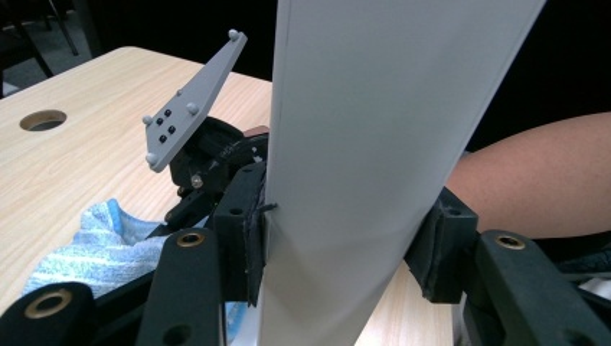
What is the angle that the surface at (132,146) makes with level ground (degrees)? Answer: 0 deg
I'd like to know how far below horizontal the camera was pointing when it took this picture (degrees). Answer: 42 deg
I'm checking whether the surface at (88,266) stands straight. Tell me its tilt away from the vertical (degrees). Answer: 74 deg
